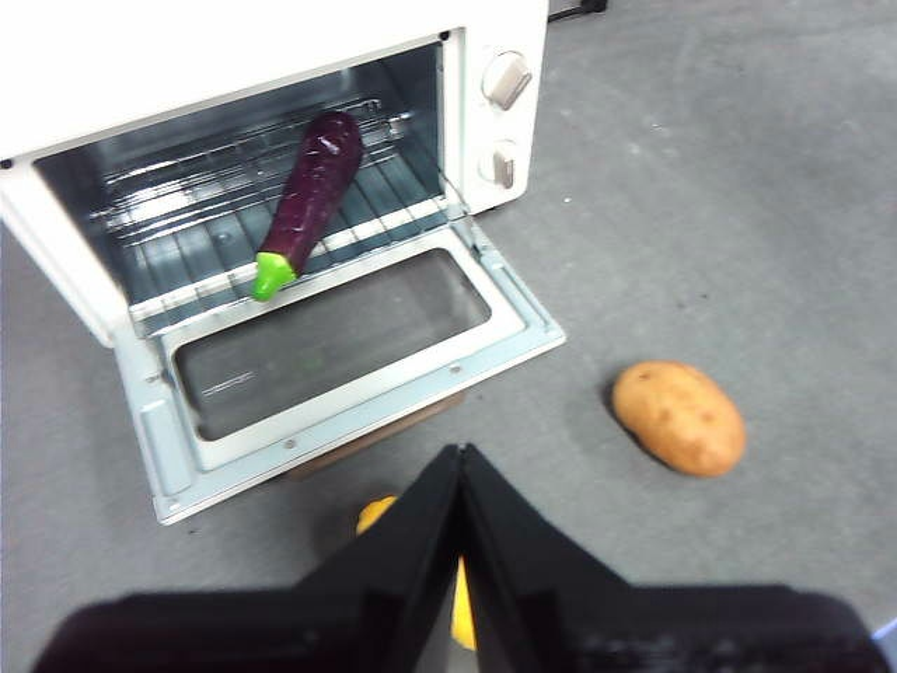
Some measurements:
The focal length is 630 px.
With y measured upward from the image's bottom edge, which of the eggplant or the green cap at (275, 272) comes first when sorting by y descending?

the eggplant

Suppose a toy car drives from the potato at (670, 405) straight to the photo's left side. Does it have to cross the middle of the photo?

yes

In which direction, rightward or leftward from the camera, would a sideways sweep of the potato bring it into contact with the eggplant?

leftward

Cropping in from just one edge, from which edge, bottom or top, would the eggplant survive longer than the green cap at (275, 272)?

bottom

